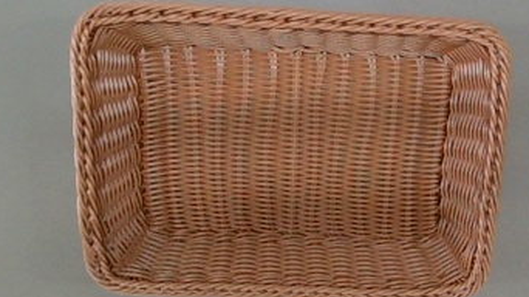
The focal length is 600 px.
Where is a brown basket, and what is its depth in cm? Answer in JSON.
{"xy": [269, 152], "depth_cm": 53.9}
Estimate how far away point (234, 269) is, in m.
0.522
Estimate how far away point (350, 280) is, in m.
0.520
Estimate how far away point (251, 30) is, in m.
0.478
